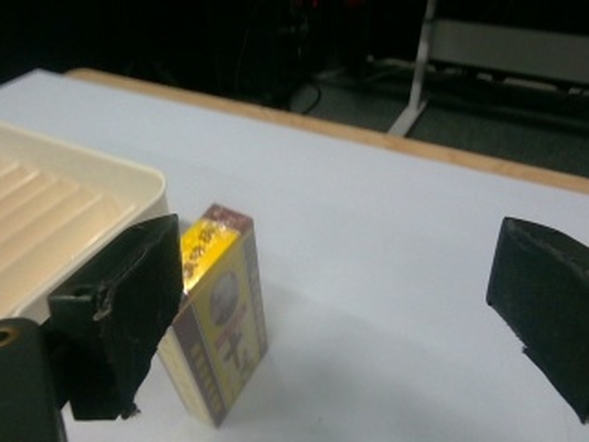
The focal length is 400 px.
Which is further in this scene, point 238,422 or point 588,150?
point 588,150

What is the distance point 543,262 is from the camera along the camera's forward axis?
3.08 inches

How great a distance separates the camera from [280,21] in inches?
64.83

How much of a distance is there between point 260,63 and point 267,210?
1.480 meters

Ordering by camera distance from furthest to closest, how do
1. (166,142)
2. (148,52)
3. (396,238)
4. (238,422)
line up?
(148,52) → (166,142) → (396,238) → (238,422)

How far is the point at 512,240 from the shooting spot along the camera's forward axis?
0.287ft

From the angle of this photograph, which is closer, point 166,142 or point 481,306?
point 481,306

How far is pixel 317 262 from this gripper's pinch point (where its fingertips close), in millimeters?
215

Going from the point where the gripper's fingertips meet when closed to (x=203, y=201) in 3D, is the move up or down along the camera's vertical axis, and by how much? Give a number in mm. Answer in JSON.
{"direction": "up", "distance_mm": 25}

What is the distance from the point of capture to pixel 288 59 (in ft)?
5.872

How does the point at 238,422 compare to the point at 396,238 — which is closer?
the point at 238,422

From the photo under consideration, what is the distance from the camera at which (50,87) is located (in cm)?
59.1

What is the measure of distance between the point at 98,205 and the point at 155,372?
5.06 inches

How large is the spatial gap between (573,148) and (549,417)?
66.73 inches

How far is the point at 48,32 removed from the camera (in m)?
1.125

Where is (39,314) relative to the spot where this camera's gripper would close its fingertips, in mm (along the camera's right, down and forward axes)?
(-132, 38, 79)

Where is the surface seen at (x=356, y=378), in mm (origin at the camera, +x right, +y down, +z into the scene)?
(39, 100, 252)

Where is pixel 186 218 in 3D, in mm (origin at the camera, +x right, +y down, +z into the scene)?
(-99, -3, 369)

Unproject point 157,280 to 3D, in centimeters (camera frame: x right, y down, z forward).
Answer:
(-2.8, 1.2, 8.3)

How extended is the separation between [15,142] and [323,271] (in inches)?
10.52

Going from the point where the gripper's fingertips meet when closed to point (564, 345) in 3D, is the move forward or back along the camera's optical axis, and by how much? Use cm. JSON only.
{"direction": "back", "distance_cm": 3.9}

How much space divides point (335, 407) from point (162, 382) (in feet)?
0.362

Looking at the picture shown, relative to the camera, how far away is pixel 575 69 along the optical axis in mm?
1436

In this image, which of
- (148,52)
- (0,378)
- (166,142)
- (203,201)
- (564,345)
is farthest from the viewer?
(148,52)

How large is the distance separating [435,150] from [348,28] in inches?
56.24

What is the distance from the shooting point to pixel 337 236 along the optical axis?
34.5 cm

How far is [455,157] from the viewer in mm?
448
